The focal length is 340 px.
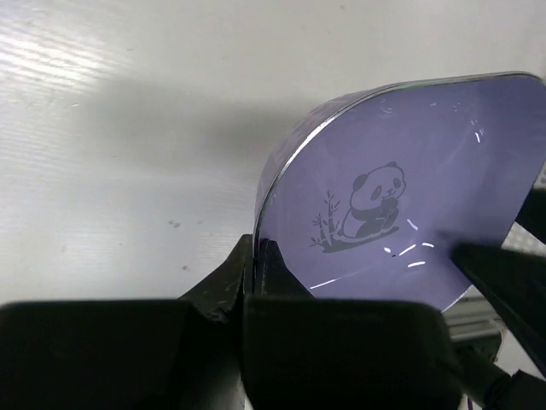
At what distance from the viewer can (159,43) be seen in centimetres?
22.3

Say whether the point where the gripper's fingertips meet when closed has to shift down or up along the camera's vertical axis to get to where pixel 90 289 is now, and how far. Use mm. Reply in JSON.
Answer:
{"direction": "down", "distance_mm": 45}

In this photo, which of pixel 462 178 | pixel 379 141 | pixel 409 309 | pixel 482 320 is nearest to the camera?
pixel 409 309

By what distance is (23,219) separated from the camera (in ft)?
0.72

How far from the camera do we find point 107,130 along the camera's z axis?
8.84 inches

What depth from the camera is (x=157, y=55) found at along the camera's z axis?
224 mm

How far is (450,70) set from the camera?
344mm

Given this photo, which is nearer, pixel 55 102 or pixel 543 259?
pixel 543 259

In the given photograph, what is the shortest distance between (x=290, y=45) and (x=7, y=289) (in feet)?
0.89

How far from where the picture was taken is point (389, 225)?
18.8 centimetres

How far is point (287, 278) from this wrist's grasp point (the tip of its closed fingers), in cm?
5.5

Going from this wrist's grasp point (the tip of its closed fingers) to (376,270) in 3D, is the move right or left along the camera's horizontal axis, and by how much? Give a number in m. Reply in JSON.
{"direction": "right", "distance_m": 0.068}

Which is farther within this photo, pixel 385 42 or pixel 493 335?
pixel 493 335

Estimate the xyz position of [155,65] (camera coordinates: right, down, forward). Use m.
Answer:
(-0.080, -0.097, 0.226)

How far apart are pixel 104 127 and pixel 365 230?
18.1 centimetres

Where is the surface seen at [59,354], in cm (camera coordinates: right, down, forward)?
(-2.0, 1.4, 3.1)

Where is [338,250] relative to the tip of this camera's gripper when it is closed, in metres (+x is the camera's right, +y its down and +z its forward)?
(0.041, 0.006, 0.032)

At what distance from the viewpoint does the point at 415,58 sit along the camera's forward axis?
0.32 meters

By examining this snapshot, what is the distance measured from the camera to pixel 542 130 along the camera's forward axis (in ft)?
0.49

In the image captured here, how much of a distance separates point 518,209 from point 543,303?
0.05 metres

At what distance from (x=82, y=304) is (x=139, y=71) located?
225 mm

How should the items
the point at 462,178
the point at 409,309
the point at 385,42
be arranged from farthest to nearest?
the point at 385,42 → the point at 462,178 → the point at 409,309

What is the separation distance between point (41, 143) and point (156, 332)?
230mm

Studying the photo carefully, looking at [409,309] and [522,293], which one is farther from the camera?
[522,293]

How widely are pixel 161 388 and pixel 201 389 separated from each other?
0.02 m

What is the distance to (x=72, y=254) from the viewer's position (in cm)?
23.7

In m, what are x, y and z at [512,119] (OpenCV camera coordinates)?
(0.109, -0.041, 0.151)
